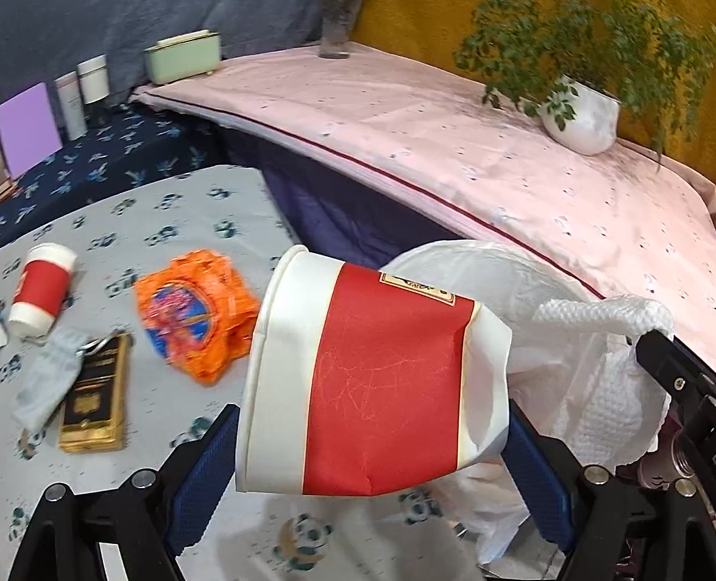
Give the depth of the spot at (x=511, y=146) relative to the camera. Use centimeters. The spot at (x=511, y=146) sits about 49.6 cm away.
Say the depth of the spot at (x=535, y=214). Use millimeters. Looks like 346 mm.
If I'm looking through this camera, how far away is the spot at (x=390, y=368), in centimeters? Estimated at 10.3 cm.
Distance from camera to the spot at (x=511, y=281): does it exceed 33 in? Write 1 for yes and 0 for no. 0
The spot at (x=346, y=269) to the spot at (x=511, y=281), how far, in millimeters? 281 mm or so.
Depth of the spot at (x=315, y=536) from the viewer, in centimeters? 16.2 cm, roughly.
